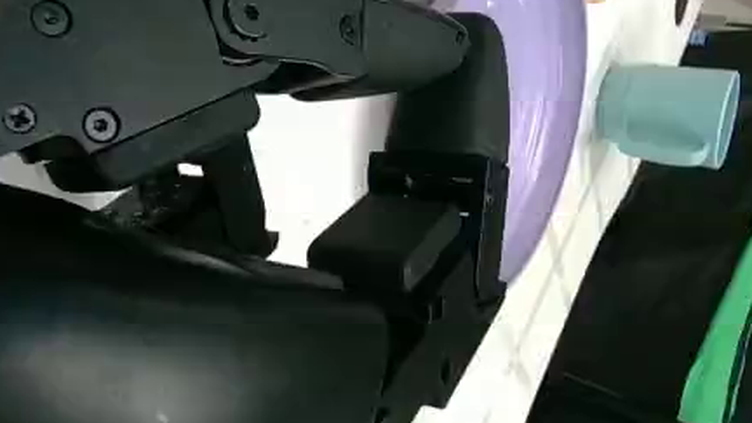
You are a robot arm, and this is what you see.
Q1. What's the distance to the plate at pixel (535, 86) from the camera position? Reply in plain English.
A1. The plate at pixel (535, 86) is at a depth of 41.1 cm.

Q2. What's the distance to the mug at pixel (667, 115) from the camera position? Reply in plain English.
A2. The mug at pixel (667, 115) is at a depth of 52.2 cm.

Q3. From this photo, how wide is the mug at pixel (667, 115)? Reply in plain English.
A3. The breadth of the mug at pixel (667, 115) is about 10.4 cm.

